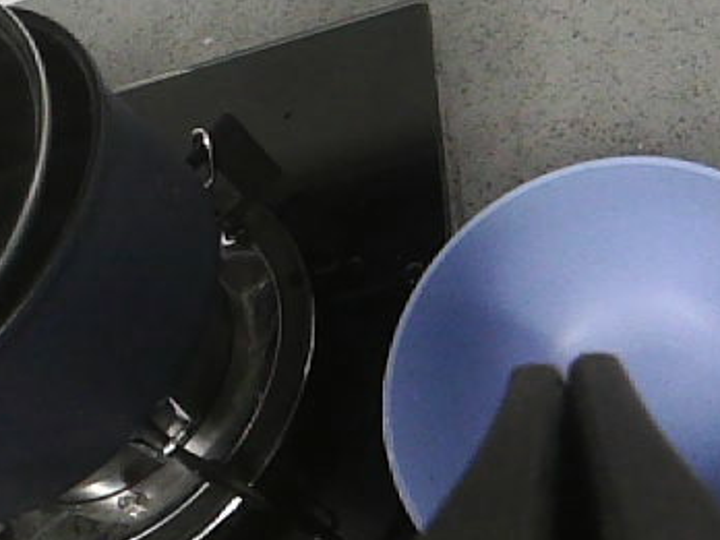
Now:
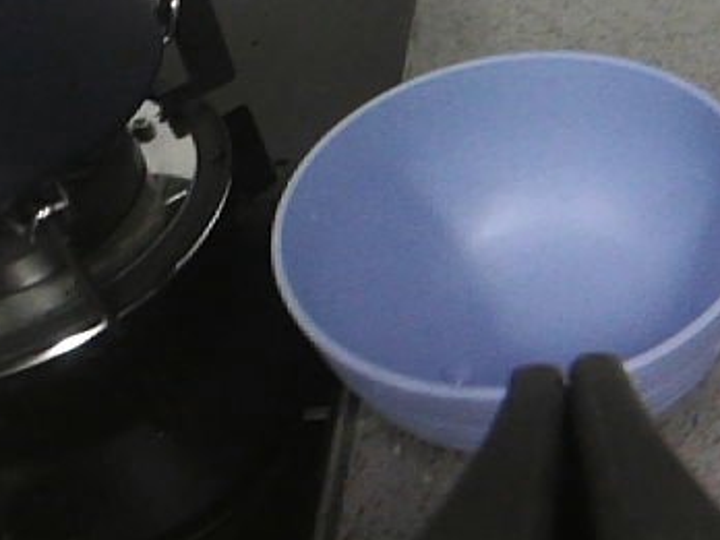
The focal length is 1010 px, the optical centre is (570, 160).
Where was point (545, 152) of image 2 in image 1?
[610, 238]
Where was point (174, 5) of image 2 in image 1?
[207, 143]
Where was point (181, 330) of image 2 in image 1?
[316, 473]
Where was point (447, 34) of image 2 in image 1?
[472, 58]
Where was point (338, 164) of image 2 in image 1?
[421, 331]
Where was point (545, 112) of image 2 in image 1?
[602, 208]
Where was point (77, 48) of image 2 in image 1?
[147, 290]
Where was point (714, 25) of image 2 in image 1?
out of view
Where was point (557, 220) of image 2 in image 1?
[636, 295]
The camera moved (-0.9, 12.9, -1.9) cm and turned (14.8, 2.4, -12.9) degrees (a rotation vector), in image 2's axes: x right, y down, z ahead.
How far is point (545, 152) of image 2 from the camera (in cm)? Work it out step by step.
Match in image 1: (610, 238)
Lens distortion: small
With the camera's turn undone = (610, 238) rotated by (-14.8, -2.4, 12.9) degrees = (519, 512)
Parallax in y = 512 - 152 = 360 px
Pixels from centre = 512 - 160 = 352 px
Depth = (focal length * move down - pixels from centre * move ahead) / parallax = (1010 * 12.9 - 352 * (-1.9)) / 360 = (13029 - (-668.8)) / 360 = 13697.8 / 360 = 38.0 cm
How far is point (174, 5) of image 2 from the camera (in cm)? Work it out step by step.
Match in image 1: (207, 143)
Lens distortion: small
With the camera's turn undone = (207, 143) rotated by (-14.8, -2.4, 12.9) degrees = (135, 318)
Parallax in y = 318 - 5 = 313 px
Pixels from centre = 318 - 160 = 158 px
Depth = (focal length * move down - pixels from centre * move ahead) / parallax = (1010 * 12.9 - 158 * (-1.9)) / 313 = (13029 - (-300.2)) / 313 = 13329.2 / 313 = 42.6 cm
